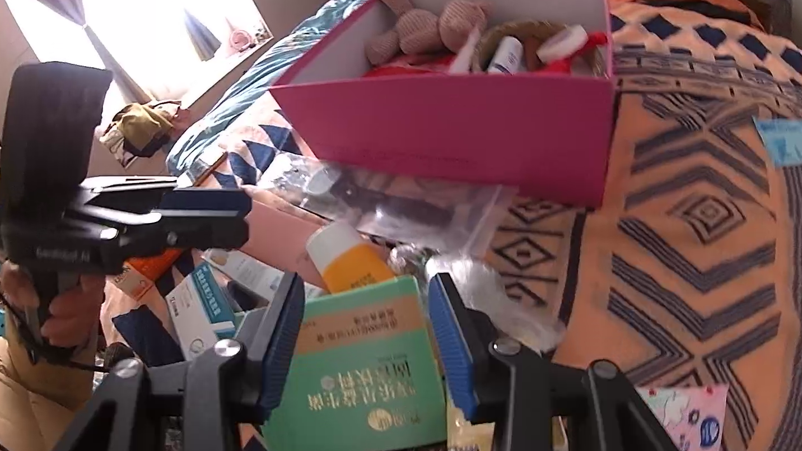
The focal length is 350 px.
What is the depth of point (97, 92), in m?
0.165
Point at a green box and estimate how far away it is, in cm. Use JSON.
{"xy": [368, 376], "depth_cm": 15.5}
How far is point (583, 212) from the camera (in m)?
0.207
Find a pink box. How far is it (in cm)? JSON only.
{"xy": [463, 124], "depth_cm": 21.9}
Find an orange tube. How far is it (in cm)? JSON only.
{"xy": [348, 259], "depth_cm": 22.4}
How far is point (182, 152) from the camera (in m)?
1.084
